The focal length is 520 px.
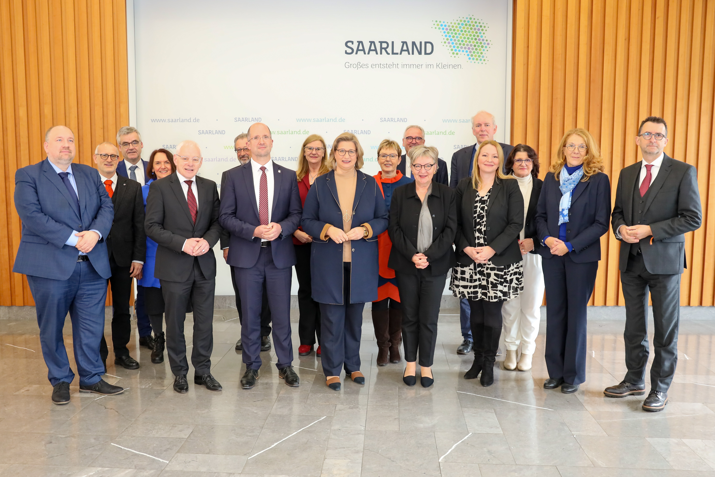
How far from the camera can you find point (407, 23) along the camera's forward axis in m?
6.02

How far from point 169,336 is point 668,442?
10.6 ft

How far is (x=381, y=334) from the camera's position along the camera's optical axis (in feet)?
14.0

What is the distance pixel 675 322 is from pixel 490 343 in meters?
1.19

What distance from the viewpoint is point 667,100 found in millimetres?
5793

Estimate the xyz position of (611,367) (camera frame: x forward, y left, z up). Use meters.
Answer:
(4.24, -2.07, -1.05)

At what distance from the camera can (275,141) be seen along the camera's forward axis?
6.14m

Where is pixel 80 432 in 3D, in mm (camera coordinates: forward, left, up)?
(3025, 1606, -1124)

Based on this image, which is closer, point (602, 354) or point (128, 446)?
point (128, 446)

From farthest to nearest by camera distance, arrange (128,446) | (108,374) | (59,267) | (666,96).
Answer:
(666,96) → (108,374) → (59,267) → (128,446)

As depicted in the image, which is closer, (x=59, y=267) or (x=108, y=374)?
(x=59, y=267)

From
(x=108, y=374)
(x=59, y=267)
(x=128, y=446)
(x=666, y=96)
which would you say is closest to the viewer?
(x=128, y=446)

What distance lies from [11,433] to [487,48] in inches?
225

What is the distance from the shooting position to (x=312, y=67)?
6.09m

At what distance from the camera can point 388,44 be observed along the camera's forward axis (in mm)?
6051

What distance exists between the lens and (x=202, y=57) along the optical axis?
6.09m

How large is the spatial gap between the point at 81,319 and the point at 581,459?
3.26 metres

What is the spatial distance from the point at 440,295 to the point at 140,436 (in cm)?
212

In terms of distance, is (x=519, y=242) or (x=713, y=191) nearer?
(x=519, y=242)

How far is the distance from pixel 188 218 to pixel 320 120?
2889 mm

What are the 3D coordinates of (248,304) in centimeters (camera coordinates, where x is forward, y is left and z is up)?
(377, 79, -48)

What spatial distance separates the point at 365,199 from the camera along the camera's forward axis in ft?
12.2

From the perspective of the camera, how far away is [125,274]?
425 centimetres
